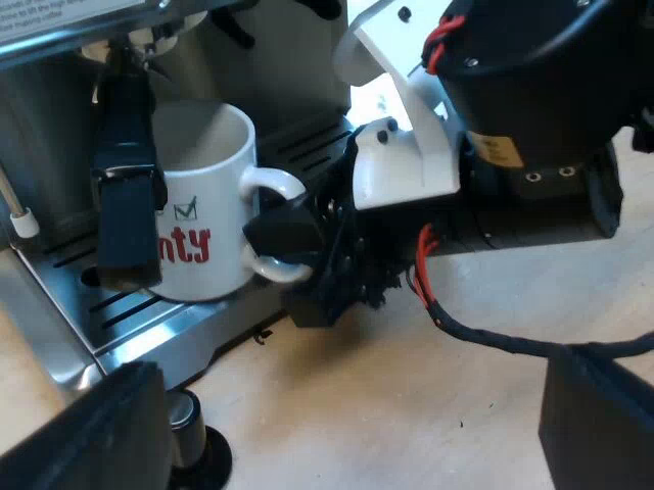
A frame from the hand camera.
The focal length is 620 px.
Work out how far the white mug at pixel 200,199 is from the camera's viewpoint.
32.2 centimetres
Compute the depth difference, point 330,33 minus point 167,232.
15.3 centimetres
What's the distance to the slotted drip tray at pixel 133,316 from the camera position?
36.5 centimetres
What is the depth value of point 92,248?
40.3 centimetres
how far point 167,232 from the white mug at pixel 200,199
2.9 centimetres
